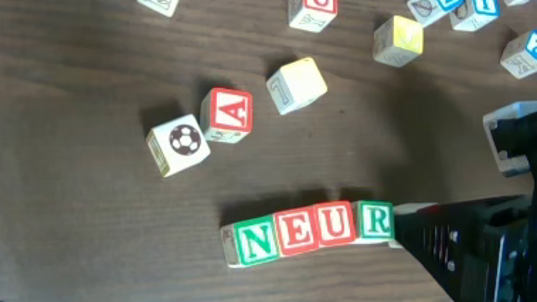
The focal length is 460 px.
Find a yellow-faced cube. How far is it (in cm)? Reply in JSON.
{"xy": [398, 33], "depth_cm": 38.6}
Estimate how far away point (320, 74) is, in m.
0.387
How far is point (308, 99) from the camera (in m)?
0.344
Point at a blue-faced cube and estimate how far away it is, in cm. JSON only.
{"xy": [478, 12], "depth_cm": 42.5}
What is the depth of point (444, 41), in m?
0.442
